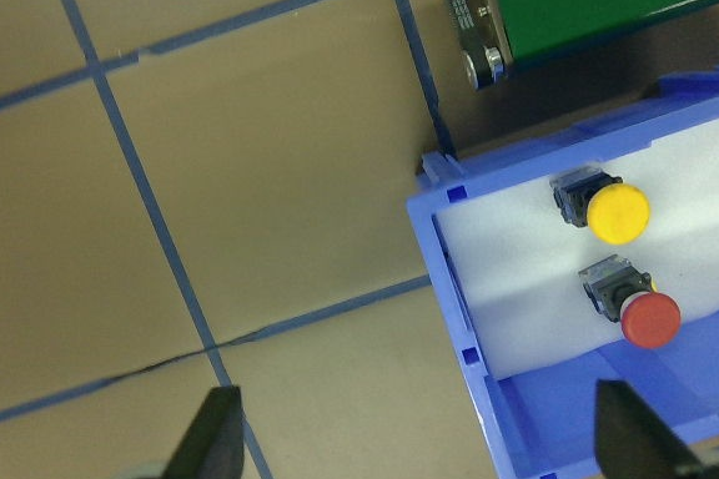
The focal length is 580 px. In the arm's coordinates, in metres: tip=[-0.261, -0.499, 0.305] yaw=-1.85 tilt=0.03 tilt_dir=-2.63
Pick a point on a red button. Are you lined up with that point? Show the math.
Red button: pixel (650, 318)
Spot straight below the gripper: (378, 207)
Error right in the picture: about 0.174 m
Error up in the picture: about -0.062 m
Picture right, in the arm's axes = (cos(yaw), sin(yaw)) = (cos(-1.85), sin(-1.85)) = (-0.276, -0.961)
Picture up, in the arm's axes = (-sin(yaw), cos(yaw)) = (0.961, -0.276)
Move = error right * picture right + error up * picture up = 0.174 * (-0.276, -0.961) + (-0.062) * (0.961, -0.276) = (-0.108, -0.150) m
New position = tip + move = (-0.261, -0.499) + (-0.108, -0.150) = (-0.369, -0.649) m
Length of the move = sqrt((-0.108)^2 + (-0.150)^2) = 0.185 m
Lined up (within 0.02 m)? 0.185 >= 0.02, so no
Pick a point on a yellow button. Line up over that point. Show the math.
Yellow button: pixel (617, 212)
Spot straight below the gripper: (378, 207)
Error right in the picture: about 0.144 m
Error up in the picture: about 0.011 m
Picture right, in the arm's axes = (cos(yaw), sin(yaw)) = (cos(-1.85), sin(-1.85)) = (-0.276, -0.961)
Picture up, in the arm's axes = (-sin(yaw), cos(yaw)) = (0.961, -0.276)
Move = error right * picture right + error up * picture up = 0.144 * (-0.276, -0.961) + 0.011 * (0.961, -0.276) = (-0.029, -0.141) m
New position = tip + move = (-0.261, -0.499) + (-0.029, -0.141) = (-0.290, -0.640) m
Length of the move = sqrt((-0.029)^2 + (-0.141)^2) = 0.144 m
Lined up already (within 0.02 m)? 0.144 >= 0.02, so no
